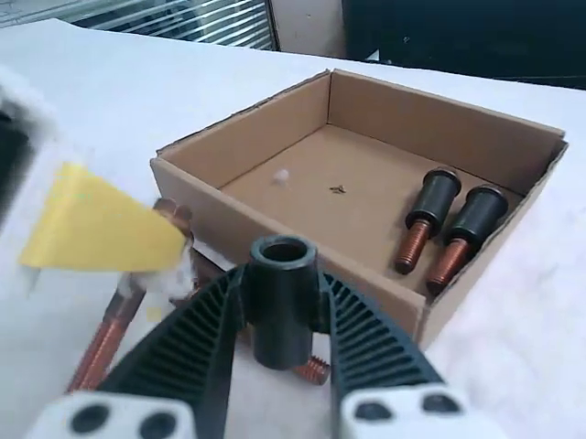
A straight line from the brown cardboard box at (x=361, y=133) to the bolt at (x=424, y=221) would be 4.8 inches long.
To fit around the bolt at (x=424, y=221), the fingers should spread 0.7 inches.
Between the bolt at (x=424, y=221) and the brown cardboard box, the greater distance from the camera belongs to the brown cardboard box.
